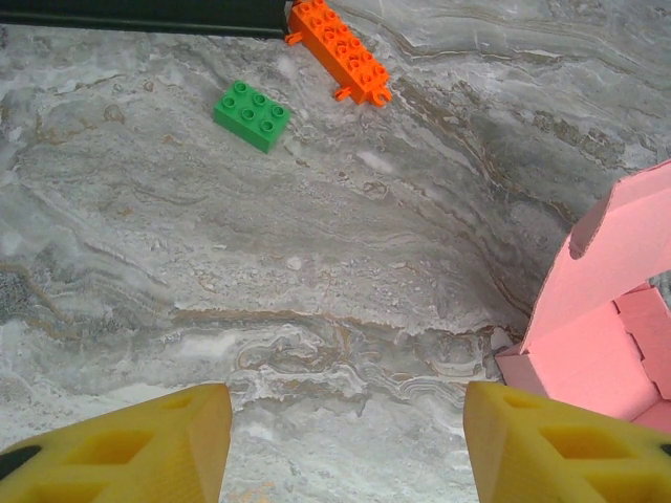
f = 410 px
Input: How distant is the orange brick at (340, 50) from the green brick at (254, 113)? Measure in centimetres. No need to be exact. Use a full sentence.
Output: A string stretched from the green brick at (254, 113) to the orange brick at (340, 50) would measure 10 centimeters.
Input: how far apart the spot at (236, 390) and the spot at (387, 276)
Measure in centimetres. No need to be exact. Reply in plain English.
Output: Straight-line distance, the spot at (236, 390) to the spot at (387, 276): 14 centimeters.
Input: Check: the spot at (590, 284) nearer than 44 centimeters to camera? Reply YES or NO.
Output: YES
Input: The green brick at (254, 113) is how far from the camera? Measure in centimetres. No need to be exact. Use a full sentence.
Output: From the viewpoint of this photo, the green brick at (254, 113) is 30 centimeters away.
